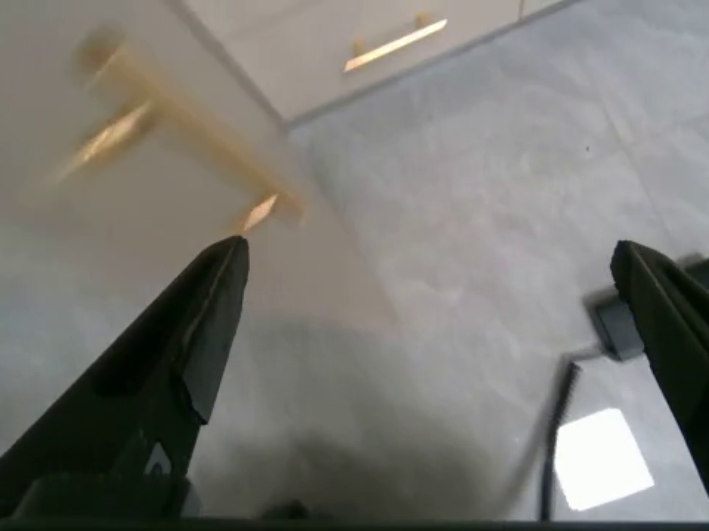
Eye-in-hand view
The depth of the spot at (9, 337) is 39.0 inches.
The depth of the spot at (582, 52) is 32.5 inches.
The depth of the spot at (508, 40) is 33.7 inches.
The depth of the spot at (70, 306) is 38.2 inches.
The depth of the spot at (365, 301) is 32.9 inches.
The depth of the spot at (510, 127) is 32.7 inches.
